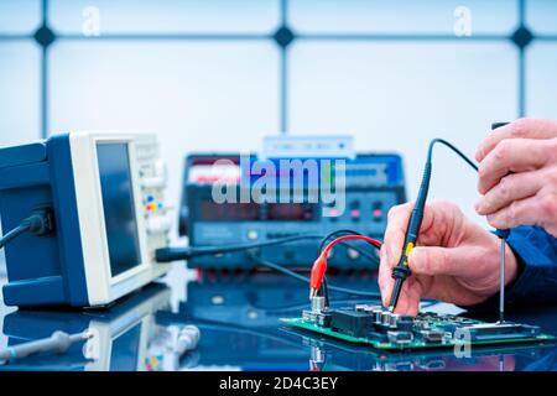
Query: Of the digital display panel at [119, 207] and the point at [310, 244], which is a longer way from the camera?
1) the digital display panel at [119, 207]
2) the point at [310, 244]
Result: 2)
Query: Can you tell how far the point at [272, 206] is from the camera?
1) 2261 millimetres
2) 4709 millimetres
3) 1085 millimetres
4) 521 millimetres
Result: 3)
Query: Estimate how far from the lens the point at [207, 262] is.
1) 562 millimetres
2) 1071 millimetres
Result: 2)
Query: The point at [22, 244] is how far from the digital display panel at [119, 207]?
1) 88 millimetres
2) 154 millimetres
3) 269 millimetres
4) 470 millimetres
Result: 1)
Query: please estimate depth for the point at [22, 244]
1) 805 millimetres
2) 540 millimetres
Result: 1)
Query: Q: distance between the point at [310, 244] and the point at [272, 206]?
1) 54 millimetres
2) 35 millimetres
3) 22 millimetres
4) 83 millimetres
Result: 1)
